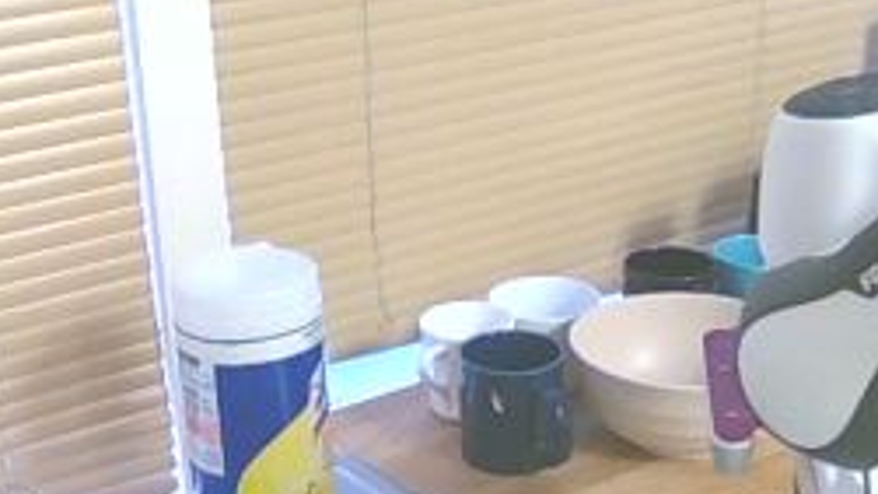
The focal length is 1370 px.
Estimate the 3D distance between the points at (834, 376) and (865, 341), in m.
0.023
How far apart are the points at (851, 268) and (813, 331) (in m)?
0.035
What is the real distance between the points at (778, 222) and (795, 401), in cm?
13.5
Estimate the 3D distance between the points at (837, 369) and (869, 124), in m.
0.141
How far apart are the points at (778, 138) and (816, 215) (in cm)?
4.4
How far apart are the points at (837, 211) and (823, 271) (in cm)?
10.6
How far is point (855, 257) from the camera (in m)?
0.563
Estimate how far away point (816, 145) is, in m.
0.666
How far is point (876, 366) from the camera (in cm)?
56.8
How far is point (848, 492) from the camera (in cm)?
70.5
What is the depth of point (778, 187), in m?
0.694
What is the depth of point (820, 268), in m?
0.586
